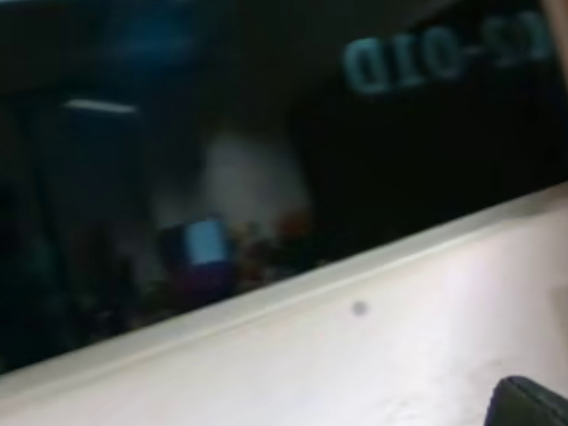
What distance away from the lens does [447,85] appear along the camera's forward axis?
1.021 m

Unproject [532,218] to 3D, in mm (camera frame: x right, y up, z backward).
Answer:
(370, -8, -958)

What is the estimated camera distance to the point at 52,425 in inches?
24.19

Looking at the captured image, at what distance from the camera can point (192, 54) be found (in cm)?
83.0

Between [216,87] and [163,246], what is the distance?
0.782 feet

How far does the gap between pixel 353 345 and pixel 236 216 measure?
0.226m

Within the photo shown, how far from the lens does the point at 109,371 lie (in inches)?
25.58

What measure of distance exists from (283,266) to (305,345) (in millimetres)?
120

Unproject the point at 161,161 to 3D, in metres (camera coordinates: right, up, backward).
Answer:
(-0.165, 0.069, -0.782)

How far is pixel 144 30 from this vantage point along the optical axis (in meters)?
0.805

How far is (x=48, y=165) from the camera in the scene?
0.720 meters

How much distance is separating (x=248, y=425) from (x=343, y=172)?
0.387 metres

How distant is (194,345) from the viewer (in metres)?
0.696

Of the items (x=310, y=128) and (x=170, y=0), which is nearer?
(x=170, y=0)

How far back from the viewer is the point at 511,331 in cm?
91.5

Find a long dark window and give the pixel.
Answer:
(80, 181)

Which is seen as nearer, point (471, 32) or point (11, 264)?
point (11, 264)

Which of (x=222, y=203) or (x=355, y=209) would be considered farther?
(x=355, y=209)
